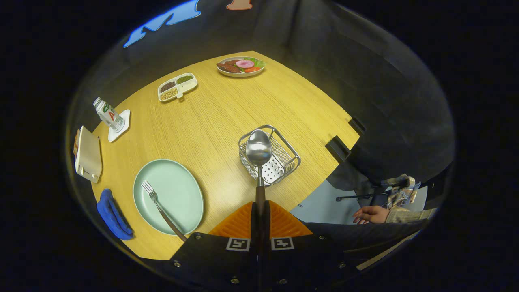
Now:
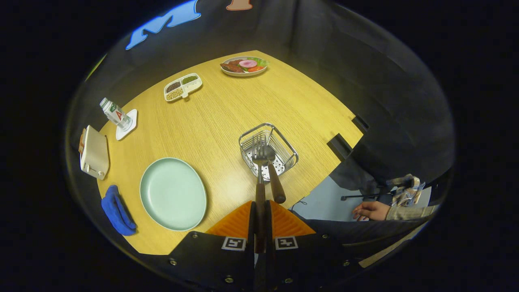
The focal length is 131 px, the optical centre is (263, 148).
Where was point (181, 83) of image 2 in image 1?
[175, 83]
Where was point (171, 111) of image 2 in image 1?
[165, 112]
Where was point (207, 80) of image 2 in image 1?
[202, 80]
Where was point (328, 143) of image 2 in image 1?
[326, 145]
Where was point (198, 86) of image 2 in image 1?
[193, 86]
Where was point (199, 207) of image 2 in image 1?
[196, 210]
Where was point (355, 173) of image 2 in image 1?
[350, 174]
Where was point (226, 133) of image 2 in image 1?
[222, 135]
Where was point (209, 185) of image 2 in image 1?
[205, 188]
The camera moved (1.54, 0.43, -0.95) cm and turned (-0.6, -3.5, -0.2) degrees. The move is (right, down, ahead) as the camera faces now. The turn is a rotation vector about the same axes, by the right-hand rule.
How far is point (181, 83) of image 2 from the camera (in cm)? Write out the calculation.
In image 1: (175, 83)
Lens distortion: too large to triangulate
Depth by eye ≈ 39.2 cm
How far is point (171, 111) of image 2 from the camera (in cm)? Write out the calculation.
In image 1: (165, 112)
Lens distortion: too large to triangulate
Depth by eye ≈ 34.7 cm
